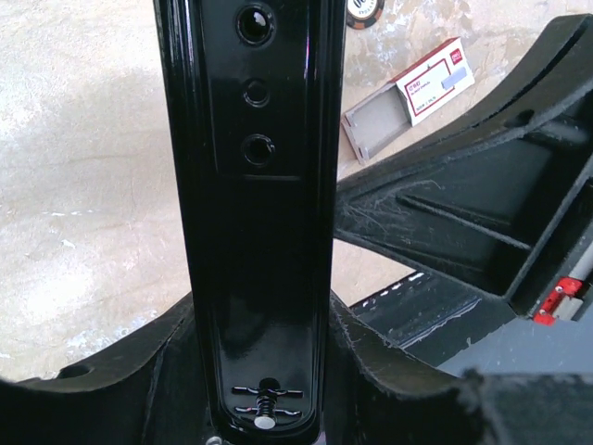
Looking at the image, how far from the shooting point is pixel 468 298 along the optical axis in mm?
402

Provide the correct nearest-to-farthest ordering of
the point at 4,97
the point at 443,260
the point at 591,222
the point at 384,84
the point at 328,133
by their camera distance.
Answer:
the point at 328,133 → the point at 591,222 → the point at 443,260 → the point at 4,97 → the point at 384,84

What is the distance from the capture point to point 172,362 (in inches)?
3.22

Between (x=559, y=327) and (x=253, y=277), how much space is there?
0.515 meters

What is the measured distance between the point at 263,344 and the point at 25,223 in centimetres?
19.8

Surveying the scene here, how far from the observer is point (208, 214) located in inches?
3.45

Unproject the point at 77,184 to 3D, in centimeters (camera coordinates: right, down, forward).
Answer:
(-13.2, -2.3, 23.6)

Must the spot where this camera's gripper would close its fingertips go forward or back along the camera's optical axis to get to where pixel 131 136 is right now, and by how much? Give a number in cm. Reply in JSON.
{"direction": "forward", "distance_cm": 9.4}

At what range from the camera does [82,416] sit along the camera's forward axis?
1.80 inches

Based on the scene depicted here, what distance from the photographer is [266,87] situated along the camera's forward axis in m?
0.076

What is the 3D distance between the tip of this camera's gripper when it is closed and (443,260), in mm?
69

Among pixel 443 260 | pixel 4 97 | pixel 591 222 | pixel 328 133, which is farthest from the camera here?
pixel 4 97

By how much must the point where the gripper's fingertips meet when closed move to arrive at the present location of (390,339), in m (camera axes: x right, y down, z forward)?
(0.099, 0.084, 0.224)

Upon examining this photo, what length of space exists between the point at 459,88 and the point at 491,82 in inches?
2.00

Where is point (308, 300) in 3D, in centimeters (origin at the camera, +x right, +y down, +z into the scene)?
(0.3, 1.9, 9.8)

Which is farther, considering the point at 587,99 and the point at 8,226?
the point at 8,226

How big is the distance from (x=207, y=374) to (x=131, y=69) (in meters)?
0.193

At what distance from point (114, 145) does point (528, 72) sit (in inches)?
8.51

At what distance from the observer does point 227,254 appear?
0.093 metres

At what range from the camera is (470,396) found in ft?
0.113

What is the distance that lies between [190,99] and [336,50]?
0.097ft

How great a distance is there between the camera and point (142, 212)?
0.256 metres

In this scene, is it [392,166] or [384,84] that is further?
[384,84]

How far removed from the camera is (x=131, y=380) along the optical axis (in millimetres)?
64

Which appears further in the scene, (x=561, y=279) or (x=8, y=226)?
(x=8, y=226)

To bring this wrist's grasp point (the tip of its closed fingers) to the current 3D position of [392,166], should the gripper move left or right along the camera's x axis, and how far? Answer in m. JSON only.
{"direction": "right", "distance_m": 0.046}

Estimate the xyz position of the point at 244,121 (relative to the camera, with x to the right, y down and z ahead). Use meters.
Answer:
(-0.010, -0.020, 0.079)
